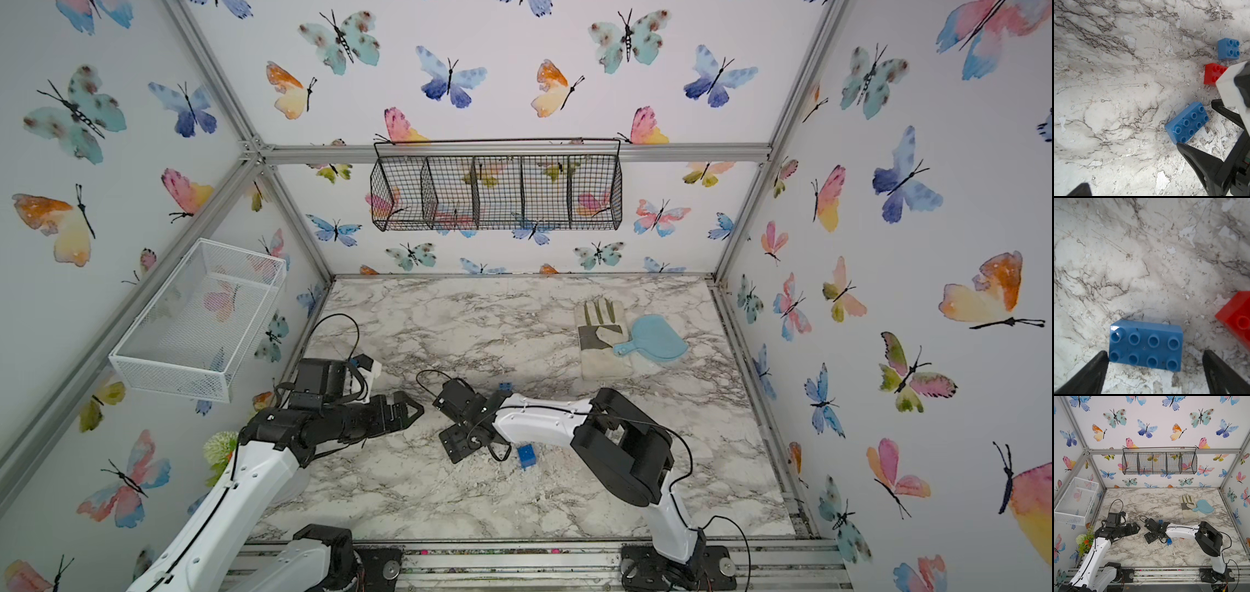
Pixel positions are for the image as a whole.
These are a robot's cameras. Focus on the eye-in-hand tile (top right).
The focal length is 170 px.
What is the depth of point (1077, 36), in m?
0.197
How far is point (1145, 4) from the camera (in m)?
0.237
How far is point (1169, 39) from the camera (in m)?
0.254
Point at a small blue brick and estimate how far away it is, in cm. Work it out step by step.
Pixel: (1228, 48)
Edge pixels: (1218, 49), (1239, 48)
Size in the image = sqrt((1239 - 1218)^2 + (49 - 48)^2) = 21 px
Real size: about 3.8 cm
Distance = focal length * real size / size in the image = 170 * 3.8 / 21 = 30.8 cm
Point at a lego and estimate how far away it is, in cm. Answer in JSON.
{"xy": [1186, 122], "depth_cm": 23.4}
